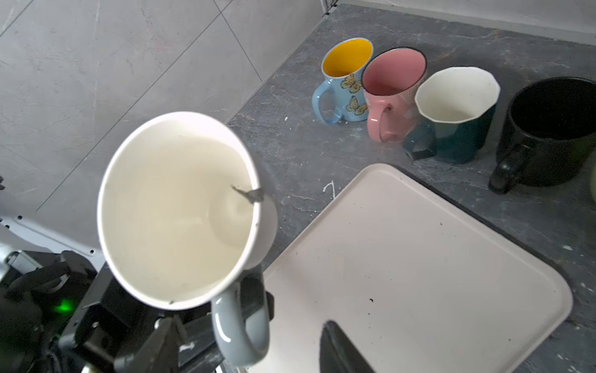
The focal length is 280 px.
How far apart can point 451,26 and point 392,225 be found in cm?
39.0

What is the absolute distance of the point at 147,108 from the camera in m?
0.633

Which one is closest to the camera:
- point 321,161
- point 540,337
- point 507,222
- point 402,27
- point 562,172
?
point 540,337

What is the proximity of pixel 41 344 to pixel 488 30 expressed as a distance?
2.363 ft

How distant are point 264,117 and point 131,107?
32.8cm

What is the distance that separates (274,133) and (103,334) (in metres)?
0.526

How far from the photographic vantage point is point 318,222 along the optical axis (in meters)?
0.487

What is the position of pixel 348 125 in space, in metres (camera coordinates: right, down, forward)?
(0.092, -0.113, 0.562)

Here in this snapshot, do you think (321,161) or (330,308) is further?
(321,161)

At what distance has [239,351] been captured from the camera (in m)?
0.118

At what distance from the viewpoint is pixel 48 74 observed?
0.471 meters

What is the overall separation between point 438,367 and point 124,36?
29.44 inches

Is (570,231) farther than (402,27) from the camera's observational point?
No

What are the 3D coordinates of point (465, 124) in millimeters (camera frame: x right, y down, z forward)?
(191, -69, 362)

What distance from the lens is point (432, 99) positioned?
1.353 feet

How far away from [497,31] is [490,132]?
0.640 feet

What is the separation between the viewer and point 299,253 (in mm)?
478

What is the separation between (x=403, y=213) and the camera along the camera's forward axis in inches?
17.69

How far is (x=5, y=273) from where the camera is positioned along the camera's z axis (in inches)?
8.06

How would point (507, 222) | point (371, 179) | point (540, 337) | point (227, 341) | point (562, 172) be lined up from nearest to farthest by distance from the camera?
1. point (227, 341)
2. point (540, 337)
3. point (562, 172)
4. point (507, 222)
5. point (371, 179)

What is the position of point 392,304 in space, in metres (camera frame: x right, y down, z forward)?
(0.120, 0.146, 0.402)

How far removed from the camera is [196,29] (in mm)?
619
